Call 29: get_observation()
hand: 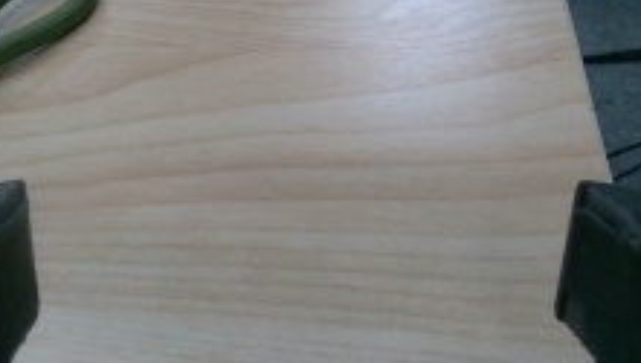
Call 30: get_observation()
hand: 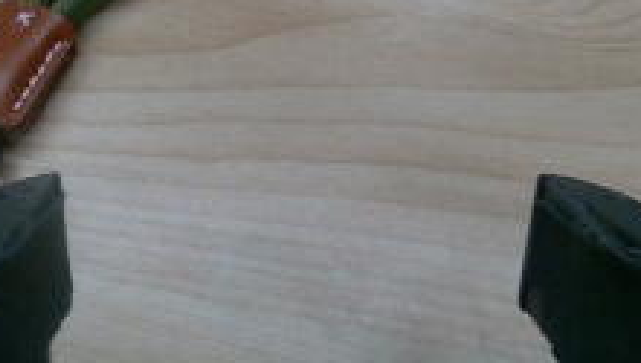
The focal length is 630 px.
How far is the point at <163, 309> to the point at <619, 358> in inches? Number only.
3.4
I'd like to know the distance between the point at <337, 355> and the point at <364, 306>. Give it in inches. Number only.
0.5
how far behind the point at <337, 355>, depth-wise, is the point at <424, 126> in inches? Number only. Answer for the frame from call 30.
1.0
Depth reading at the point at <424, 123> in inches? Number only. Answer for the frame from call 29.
6.3
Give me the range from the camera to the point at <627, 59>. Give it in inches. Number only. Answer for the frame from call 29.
44.7
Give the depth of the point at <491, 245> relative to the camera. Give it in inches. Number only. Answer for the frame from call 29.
5.4
